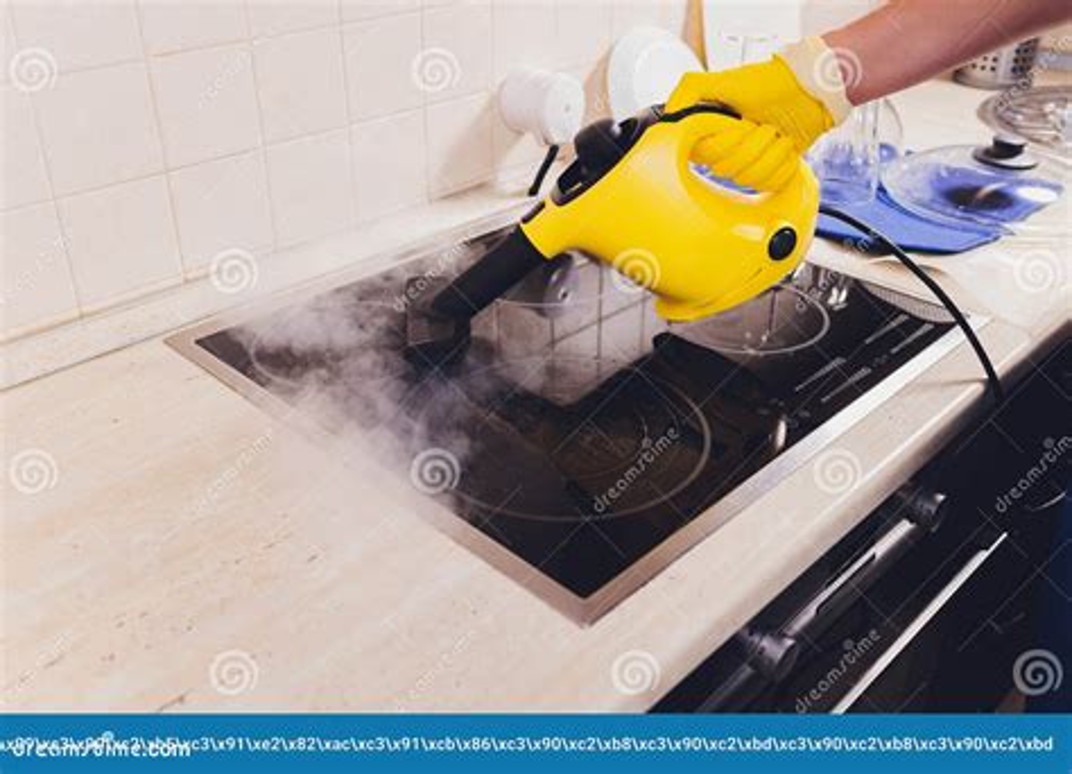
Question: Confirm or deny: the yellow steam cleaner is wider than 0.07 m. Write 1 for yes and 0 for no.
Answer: 1

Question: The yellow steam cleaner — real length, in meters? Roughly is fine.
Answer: Best guess, 0.4 m.

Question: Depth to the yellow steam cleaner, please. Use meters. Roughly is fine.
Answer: About 1.4 m.

